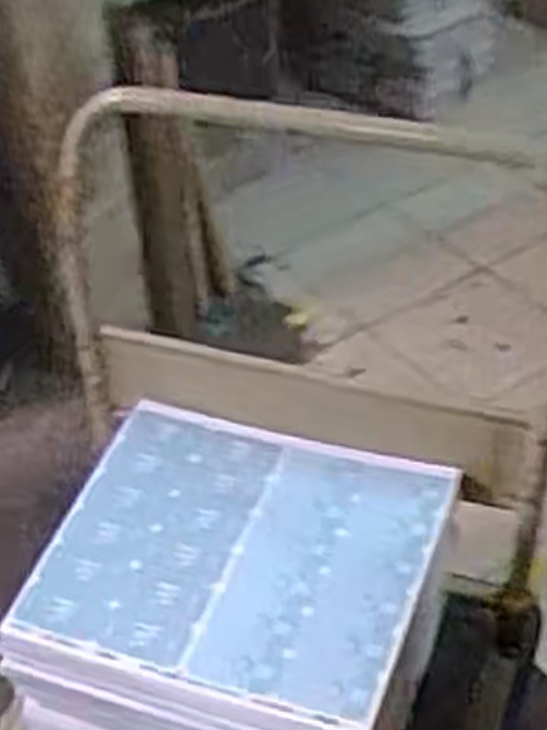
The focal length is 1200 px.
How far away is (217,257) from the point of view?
2.450m

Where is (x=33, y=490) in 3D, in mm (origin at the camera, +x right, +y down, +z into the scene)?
(-437, 229, 2161)

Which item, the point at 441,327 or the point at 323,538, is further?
the point at 441,327

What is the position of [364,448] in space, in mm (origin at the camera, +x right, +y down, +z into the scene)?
(106, 98, 1408)

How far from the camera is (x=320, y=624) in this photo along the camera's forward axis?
3.992ft

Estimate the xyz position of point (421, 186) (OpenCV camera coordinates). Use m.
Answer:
(0.329, -0.397, 2.776)

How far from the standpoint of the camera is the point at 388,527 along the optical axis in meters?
1.302

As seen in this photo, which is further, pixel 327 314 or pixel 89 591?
pixel 327 314

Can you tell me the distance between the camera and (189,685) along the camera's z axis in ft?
3.869

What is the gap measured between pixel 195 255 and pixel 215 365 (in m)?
1.062

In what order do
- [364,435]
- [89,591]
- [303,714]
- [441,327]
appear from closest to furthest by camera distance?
[303,714] → [89,591] → [364,435] → [441,327]

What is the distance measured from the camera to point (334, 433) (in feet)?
4.623

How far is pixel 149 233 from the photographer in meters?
2.454

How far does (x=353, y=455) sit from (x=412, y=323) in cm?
96.9

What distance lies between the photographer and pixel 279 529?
1313mm

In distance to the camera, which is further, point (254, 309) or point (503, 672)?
point (254, 309)

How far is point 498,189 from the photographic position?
2.685 meters

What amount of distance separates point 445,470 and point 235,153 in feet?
5.305

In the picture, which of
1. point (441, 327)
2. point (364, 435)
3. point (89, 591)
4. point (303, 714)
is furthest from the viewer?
point (441, 327)

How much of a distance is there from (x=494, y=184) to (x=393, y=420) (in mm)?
1466

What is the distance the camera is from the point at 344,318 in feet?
8.076

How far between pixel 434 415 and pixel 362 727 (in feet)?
1.226

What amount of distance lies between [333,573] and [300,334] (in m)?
1.290
